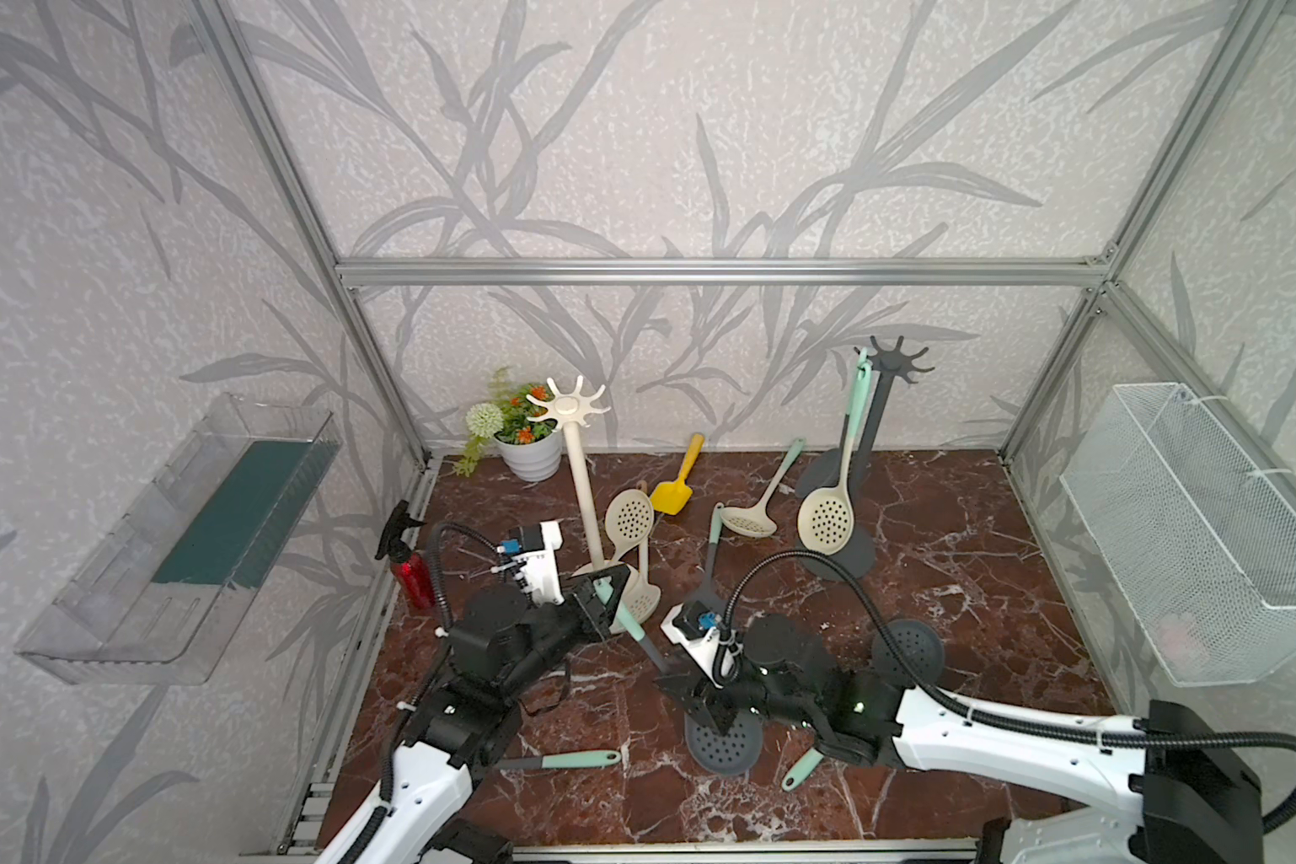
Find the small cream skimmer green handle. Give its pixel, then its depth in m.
(755, 520), 1.114 m
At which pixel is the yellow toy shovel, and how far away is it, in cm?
(668, 497), 114.9 cm
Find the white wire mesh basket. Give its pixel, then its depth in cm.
(1240, 595), 61.8 cm
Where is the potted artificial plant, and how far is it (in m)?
(527, 448), 1.091 m
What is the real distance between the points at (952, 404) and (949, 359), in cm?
11.3
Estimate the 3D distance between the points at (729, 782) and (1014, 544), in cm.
65.4
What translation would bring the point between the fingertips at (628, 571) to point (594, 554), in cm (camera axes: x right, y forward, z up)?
-6.8, 18.1, 0.7
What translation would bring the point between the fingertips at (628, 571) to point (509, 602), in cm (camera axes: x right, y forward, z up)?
-9.2, -17.1, -1.0
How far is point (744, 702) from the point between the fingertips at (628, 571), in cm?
20.5
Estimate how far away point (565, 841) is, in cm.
79.1
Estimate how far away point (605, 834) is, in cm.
79.7
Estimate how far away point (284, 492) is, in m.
0.681
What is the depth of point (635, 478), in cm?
118.4
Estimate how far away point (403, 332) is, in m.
1.059
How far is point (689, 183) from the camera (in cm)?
88.1
